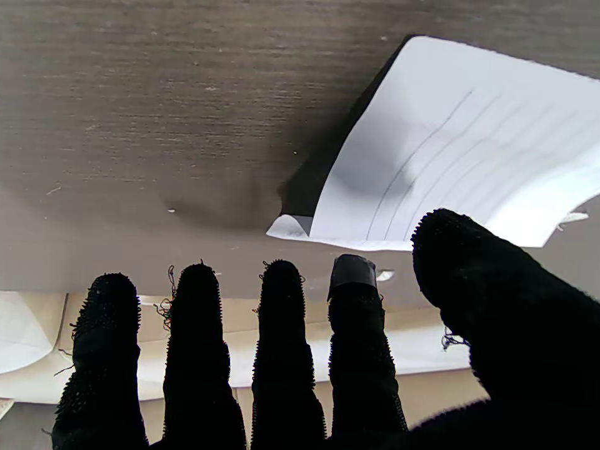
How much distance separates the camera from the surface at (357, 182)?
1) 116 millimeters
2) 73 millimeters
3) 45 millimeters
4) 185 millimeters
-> 1
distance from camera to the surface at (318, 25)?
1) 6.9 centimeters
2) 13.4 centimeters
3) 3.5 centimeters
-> 1
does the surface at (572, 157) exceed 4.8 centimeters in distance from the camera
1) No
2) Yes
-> 2
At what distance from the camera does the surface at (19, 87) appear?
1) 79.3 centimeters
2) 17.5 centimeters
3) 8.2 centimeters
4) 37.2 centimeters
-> 3
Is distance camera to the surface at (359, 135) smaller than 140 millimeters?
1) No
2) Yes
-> 2
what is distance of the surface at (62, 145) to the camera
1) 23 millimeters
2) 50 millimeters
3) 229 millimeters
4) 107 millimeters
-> 4
